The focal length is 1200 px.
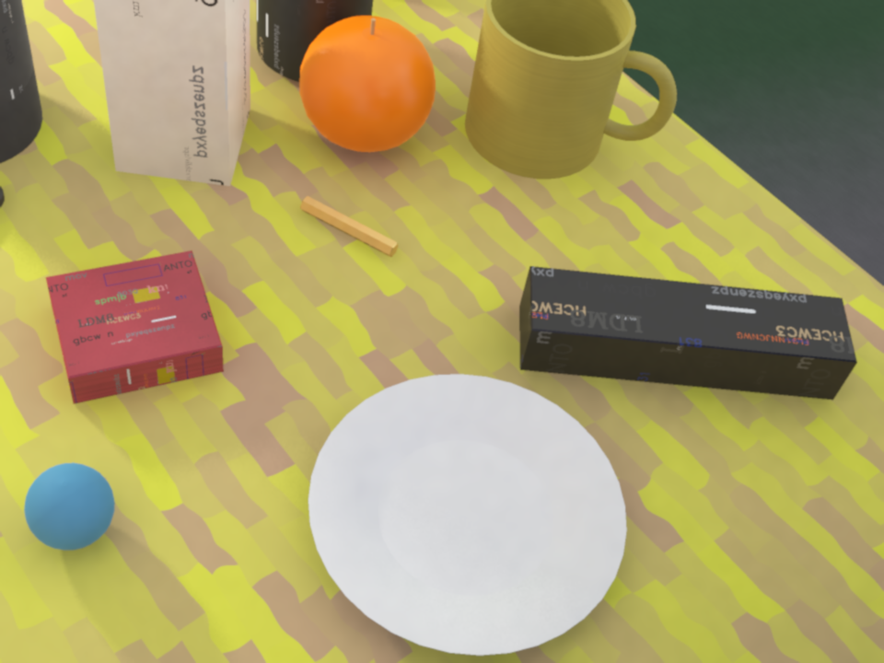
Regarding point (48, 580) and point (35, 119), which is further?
point (35, 119)

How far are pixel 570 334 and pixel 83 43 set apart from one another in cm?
38.7

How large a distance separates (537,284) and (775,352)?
0.433 feet

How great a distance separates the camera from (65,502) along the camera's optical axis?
0.54m

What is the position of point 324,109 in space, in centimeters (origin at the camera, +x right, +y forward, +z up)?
(-6.9, 70.6, 13.1)

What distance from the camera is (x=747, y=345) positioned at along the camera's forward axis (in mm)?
641

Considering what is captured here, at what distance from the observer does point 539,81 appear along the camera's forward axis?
697mm

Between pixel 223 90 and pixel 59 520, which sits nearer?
pixel 59 520

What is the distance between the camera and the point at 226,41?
0.64 m

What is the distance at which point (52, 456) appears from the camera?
0.59 m

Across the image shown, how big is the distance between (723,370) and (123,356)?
1.039 ft

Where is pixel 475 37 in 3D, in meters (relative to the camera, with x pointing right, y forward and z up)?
(0.023, 0.837, 0.205)

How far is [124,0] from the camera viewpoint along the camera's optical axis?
620mm

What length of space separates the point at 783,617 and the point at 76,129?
493 millimetres

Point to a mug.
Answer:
(552, 94)

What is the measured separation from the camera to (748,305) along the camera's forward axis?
66.0 centimetres

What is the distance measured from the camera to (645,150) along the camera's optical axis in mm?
784
